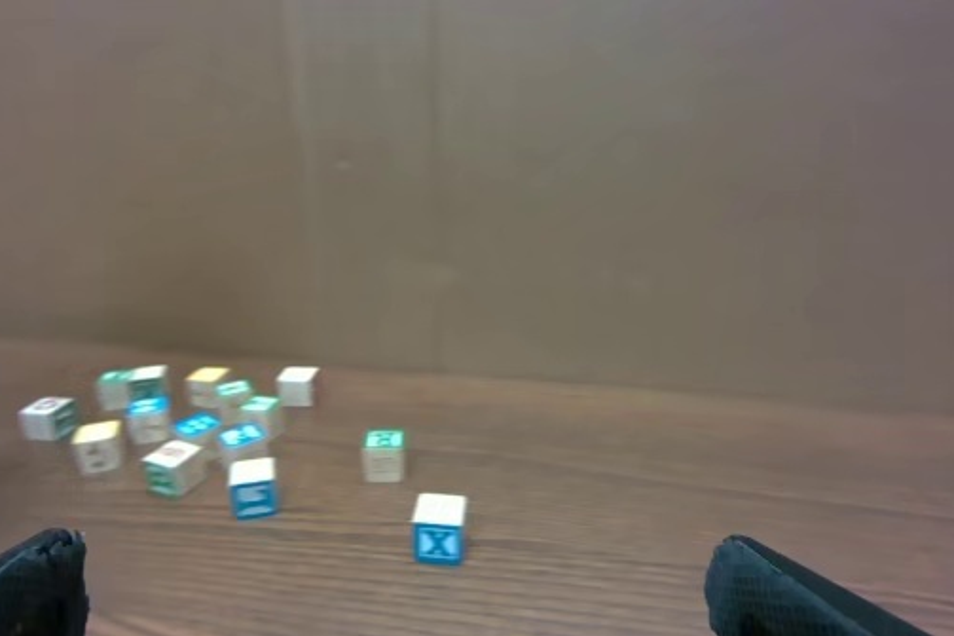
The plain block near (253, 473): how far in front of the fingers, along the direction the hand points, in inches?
11.3
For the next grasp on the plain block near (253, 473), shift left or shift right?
left
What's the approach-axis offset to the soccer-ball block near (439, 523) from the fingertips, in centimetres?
22.6
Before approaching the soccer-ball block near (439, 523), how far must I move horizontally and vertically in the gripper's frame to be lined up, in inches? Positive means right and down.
[0.6, 7.4]
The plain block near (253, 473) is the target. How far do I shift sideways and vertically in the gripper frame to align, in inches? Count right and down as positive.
[-4.6, 7.8]
